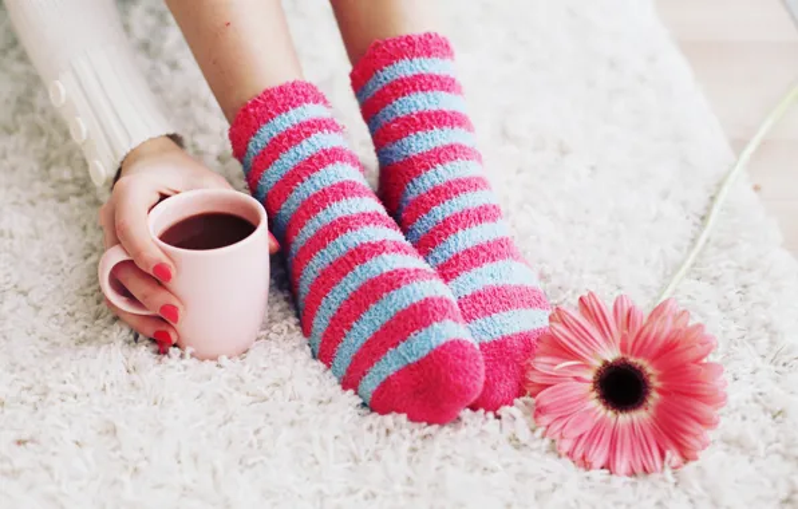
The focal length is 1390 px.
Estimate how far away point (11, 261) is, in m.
0.906
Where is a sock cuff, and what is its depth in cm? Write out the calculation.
Position in the image: (399, 52)
Endpoints: (350, 74), (447, 39)
Size in the image = √((447 − 350)² + (74 − 39)²) = 103 px
Real size ≈ 6.7 cm
Depth = focal length × real size / size in the image = 1390 × 6.7 / 103 = 90.4 cm
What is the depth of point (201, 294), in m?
0.793
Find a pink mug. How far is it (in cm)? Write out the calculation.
Position in the image: (206, 275)
Endpoints: (184, 193), (230, 355)
Size in the image = √((230 − 184)² + (355 − 193)²) = 168 px
Real size ≈ 9.8 cm
Depth = focal length × real size / size in the image = 1390 × 9.8 / 168 = 81.1 cm
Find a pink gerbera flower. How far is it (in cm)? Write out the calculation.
Position in the image: (625, 386)
Endpoints: (532, 362), (718, 409)
Size in the image = √((718 − 532)² + (409 − 362)²) = 192 px
Real size ≈ 10.7 cm
Depth = focal length × real size / size in the image = 1390 × 10.7 / 192 = 77.5 cm
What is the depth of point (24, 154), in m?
0.996
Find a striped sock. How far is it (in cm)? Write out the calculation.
Position in the image: (449, 202)
Endpoints: (387, 39), (521, 393)
Size in the image = √((521 − 387)² + (393 − 39)²) = 379 px
Real size ≈ 23.9 cm
Depth = focal length × real size / size in the image = 1390 × 23.9 / 379 = 87.7 cm
